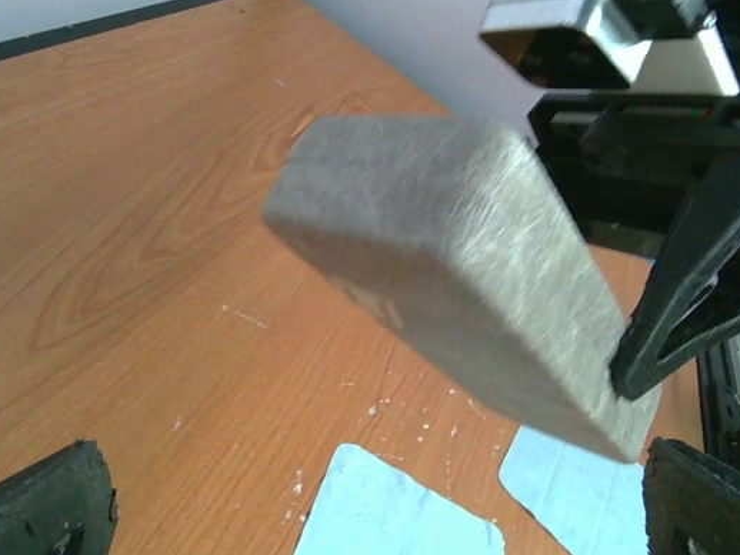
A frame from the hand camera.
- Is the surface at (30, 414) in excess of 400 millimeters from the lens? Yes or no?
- no
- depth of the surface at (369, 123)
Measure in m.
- about 0.131 meters
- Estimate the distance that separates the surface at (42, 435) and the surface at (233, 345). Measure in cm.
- about 12.2 centimeters
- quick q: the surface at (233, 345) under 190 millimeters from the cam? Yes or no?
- no
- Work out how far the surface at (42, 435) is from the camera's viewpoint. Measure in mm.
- about 280 millimeters
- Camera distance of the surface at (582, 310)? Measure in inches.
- about 5.6 inches
